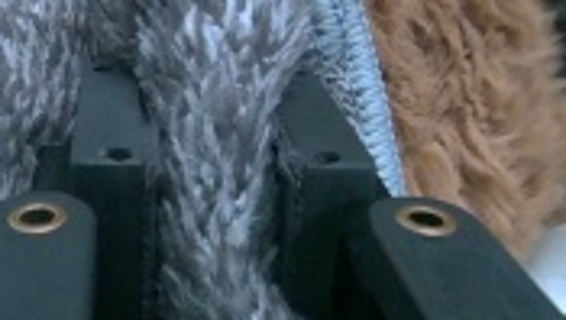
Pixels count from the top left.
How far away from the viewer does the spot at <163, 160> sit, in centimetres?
Its depth is about 9.0cm.
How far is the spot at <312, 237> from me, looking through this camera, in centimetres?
Depth: 8.6cm.
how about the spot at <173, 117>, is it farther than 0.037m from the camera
Yes.
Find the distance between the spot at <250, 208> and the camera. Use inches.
Approximately 3.5in.
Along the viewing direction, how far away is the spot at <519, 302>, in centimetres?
That's 7.0cm.
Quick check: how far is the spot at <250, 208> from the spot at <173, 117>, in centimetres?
Looks like 1.6cm.
